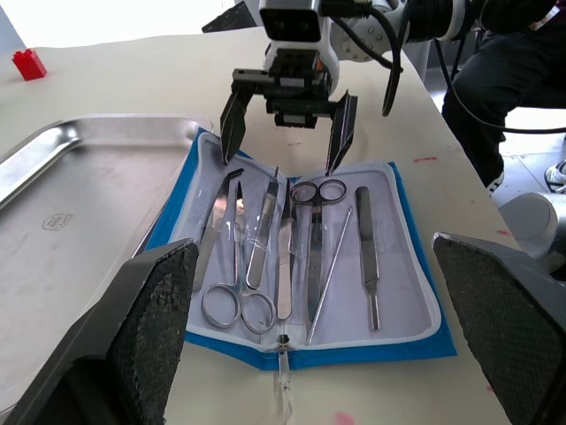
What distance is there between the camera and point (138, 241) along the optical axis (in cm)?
27.0

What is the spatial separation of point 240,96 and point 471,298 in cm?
24.1

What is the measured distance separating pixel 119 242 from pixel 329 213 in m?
0.167

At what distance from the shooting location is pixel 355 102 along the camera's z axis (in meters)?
0.267

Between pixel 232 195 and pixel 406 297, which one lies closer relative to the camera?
pixel 406 297

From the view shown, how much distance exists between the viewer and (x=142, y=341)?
6.4 cm

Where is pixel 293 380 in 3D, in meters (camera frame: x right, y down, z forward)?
(0.005, 0.089, 0.182)

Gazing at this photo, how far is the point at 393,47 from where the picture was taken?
0.298 m

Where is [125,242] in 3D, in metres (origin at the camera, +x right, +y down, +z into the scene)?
(-0.126, 0.024, 0.273)

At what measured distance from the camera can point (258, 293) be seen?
0.217 metres

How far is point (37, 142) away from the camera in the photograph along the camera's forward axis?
1.191 ft

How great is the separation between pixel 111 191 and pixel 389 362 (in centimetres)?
28.3

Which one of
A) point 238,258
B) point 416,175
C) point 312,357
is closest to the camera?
point 312,357

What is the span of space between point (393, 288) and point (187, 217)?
131mm

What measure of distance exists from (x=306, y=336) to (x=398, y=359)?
50 mm

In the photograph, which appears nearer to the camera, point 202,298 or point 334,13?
point 202,298

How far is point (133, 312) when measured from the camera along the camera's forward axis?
2.44 inches

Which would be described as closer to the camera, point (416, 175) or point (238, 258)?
point (238, 258)

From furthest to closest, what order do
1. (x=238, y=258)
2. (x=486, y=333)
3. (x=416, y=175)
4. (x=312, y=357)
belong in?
1. (x=416, y=175)
2. (x=238, y=258)
3. (x=312, y=357)
4. (x=486, y=333)

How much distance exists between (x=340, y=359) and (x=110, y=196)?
25.9 centimetres

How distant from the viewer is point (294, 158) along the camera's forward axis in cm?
33.4

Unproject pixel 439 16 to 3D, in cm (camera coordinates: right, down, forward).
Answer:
(14.8, -18.6, 32.8)

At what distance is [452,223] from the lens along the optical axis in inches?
9.78
